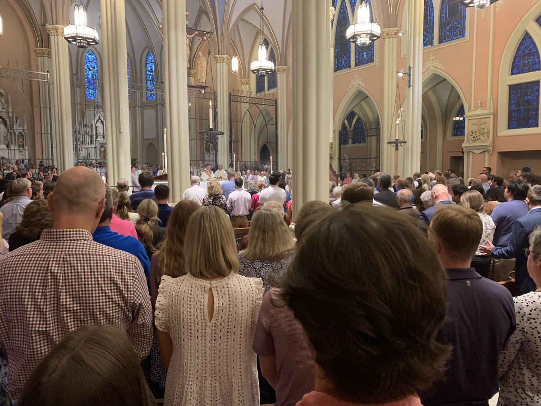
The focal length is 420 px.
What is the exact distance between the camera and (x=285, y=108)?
68.3 feet

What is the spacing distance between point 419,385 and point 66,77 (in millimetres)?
15843

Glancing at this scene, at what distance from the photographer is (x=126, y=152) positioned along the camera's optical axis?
8.98 m

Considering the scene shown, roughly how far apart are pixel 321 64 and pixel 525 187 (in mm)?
2593

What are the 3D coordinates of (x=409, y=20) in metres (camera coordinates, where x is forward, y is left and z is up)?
(11.95, -3.99, 5.23)

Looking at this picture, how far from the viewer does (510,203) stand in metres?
4.35

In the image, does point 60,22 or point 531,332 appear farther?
point 60,22

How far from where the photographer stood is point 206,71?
25.2 m

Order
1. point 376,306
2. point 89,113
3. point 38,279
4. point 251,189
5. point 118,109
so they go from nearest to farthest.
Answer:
point 376,306 → point 38,279 → point 118,109 → point 251,189 → point 89,113

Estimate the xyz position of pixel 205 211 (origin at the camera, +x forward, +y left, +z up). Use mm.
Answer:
(2018, 316, -43)

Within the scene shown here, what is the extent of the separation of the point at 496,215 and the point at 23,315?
14.3 ft

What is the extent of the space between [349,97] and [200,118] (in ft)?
30.7

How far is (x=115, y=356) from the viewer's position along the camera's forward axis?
2.76ft

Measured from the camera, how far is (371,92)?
18.0m

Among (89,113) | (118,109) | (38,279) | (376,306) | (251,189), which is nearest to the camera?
(376,306)

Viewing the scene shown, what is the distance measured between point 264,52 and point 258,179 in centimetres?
459

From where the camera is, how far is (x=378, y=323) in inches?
28.2

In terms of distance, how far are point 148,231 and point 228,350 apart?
2.07 m

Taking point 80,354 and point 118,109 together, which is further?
point 118,109

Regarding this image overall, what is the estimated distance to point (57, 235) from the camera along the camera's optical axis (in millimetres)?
1705

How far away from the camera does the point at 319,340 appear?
0.76 metres

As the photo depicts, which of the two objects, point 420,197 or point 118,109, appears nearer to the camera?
point 420,197

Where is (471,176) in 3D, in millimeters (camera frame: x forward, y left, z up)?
(15047, -7259, 969)
